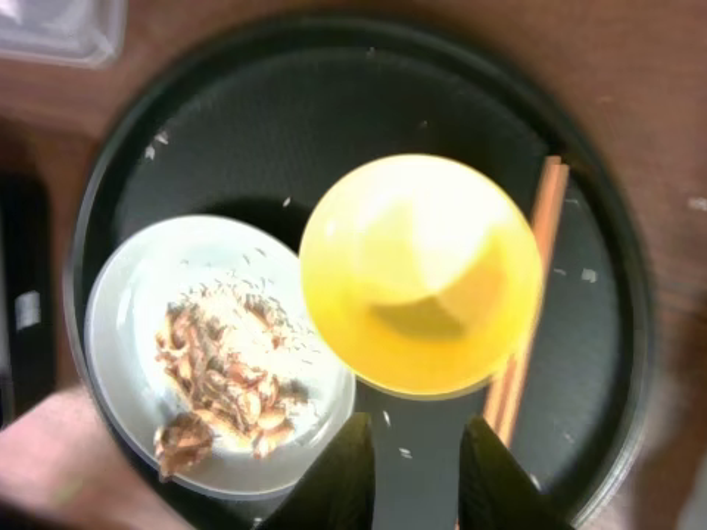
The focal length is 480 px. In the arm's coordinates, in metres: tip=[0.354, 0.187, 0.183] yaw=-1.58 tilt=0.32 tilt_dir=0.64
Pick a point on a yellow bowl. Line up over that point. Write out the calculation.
Yellow bowl: pixel (423, 274)
Where the gripper would land: (474, 272)
Gap right in the image ≈ -0.029 m
Gap up in the image ≈ -0.003 m
Image right, in the arm's axes = (cos(yaw), sin(yaw)) = (cos(-1.58), sin(-1.58)) = (-0.009, -1.000)
Image up, in the arm's axes = (-sin(yaw), cos(yaw)) = (1.000, -0.009)
Move = gap right * image right + gap up * image up = -0.029 * (-0.009, -1.000) + (-0.003) * (1.000, -0.009) = (-0.003, 0.029) m
Goal = tip + move = (0.354, 0.187) + (-0.003, 0.029) = (0.351, 0.216) m
Length of the move = sqrt((-0.003)^2 + 0.029^2) = 0.029 m
Lined up before moving (within 0.02 m)? 0.029 >= 0.02, so no
